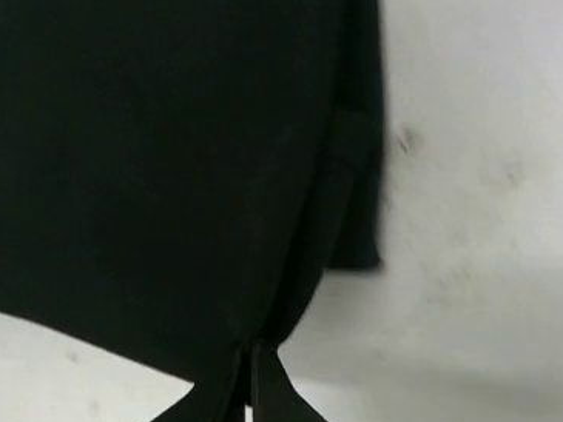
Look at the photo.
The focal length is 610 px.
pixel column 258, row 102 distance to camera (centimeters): 20
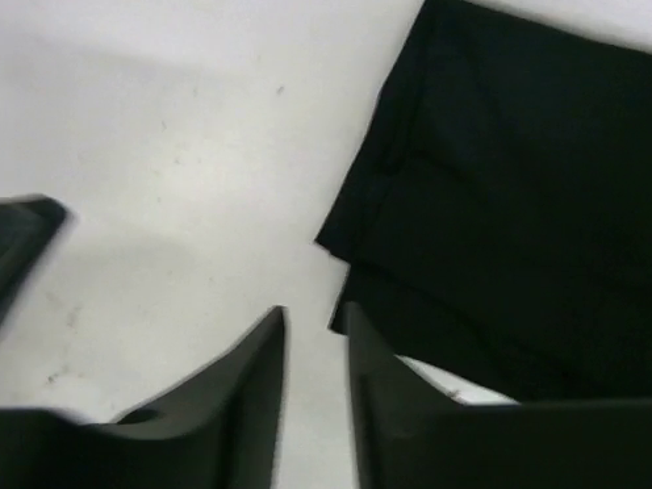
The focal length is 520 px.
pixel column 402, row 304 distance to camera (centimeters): 26
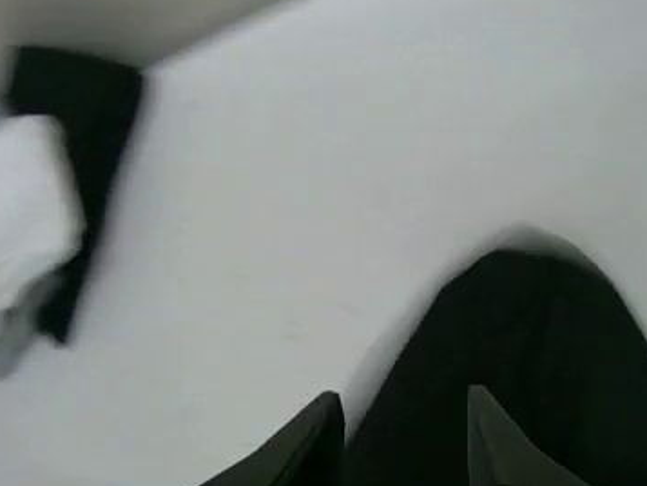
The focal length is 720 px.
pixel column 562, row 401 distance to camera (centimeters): 26
